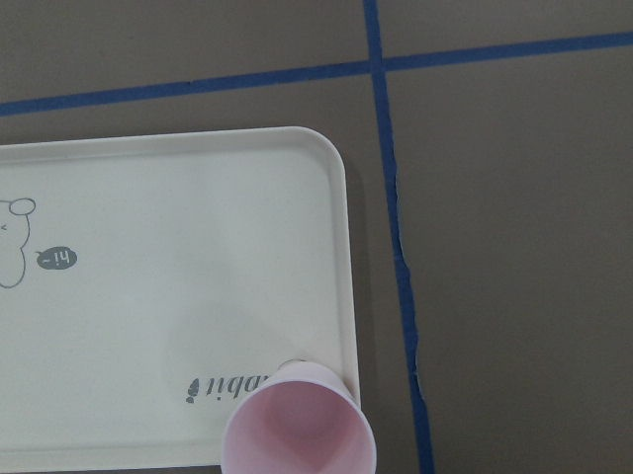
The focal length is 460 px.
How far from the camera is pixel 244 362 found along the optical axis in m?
0.313

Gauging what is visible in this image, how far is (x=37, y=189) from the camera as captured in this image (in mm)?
323

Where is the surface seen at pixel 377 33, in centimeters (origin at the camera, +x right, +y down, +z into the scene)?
(4.2, -14.5, 32.3)

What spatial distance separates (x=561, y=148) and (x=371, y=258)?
0.493 ft

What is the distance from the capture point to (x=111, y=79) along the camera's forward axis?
32.8 centimetres

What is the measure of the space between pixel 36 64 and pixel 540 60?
358 mm

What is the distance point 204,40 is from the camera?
1.071ft

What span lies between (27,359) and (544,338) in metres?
0.355

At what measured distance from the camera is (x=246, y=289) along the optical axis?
31.6 cm

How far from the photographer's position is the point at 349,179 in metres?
0.318

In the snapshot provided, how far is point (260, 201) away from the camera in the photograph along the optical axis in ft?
1.043

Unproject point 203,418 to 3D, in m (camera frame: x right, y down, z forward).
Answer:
(-0.077, 0.122, 0.313)

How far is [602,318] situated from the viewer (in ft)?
1.014

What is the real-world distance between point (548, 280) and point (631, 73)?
15.5cm
